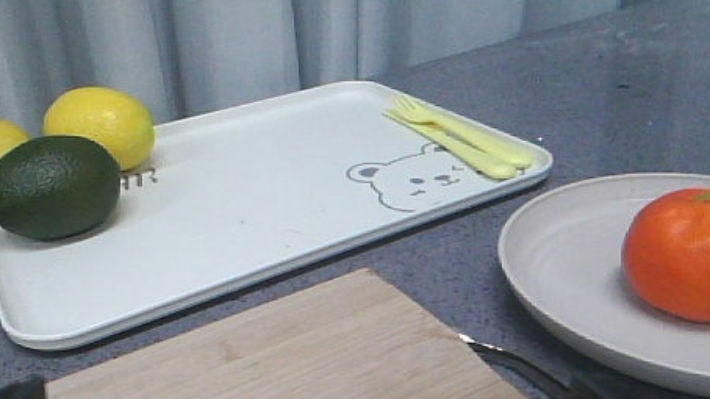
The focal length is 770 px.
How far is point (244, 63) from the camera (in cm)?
70.5
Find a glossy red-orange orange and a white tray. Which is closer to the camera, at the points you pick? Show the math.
Glossy red-orange orange: pixel (704, 251), depth ~ 36.2 cm
White tray: pixel (257, 190), depth ~ 54.8 cm
Depths: 36.2 < 54.8
Closer: glossy red-orange orange
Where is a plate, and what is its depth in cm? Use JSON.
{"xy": [559, 243], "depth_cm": 45.2}
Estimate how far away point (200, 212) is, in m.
0.523
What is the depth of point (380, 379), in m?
0.338
